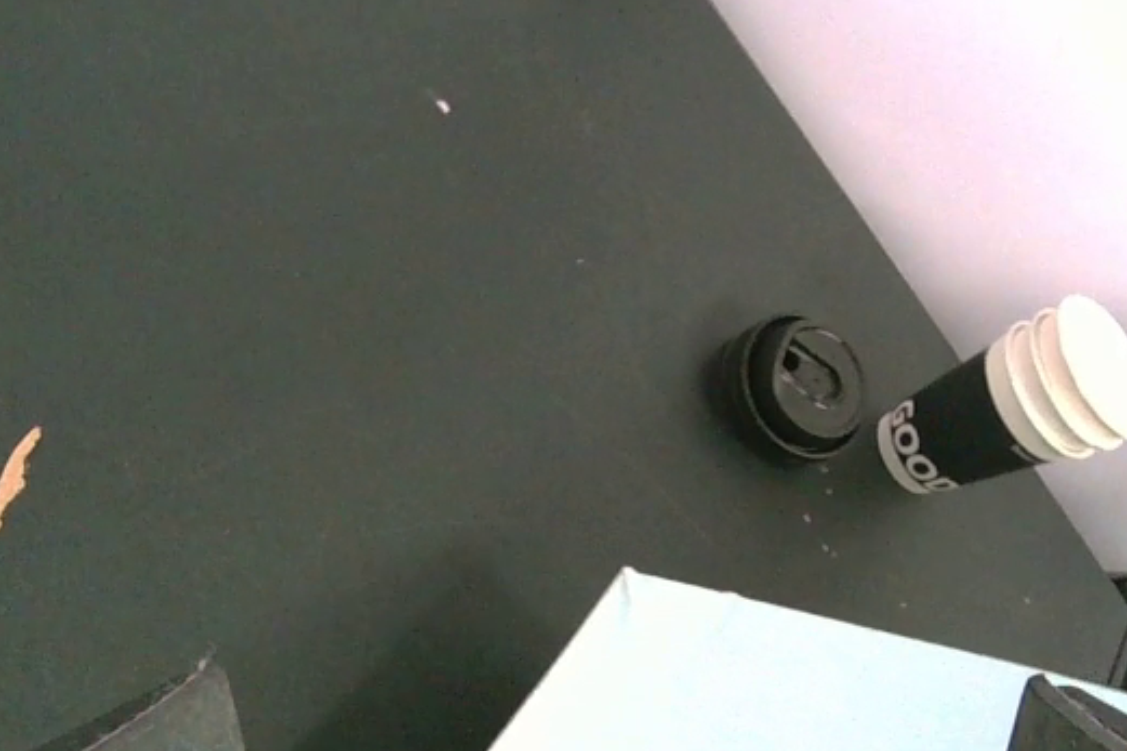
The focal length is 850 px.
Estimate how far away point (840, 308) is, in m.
0.602
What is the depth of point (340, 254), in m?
0.390
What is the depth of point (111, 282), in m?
0.327
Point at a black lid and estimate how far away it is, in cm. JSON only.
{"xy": [794, 375], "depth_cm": 47.9}
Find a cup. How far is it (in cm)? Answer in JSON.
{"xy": [1058, 390], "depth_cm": 46.3}
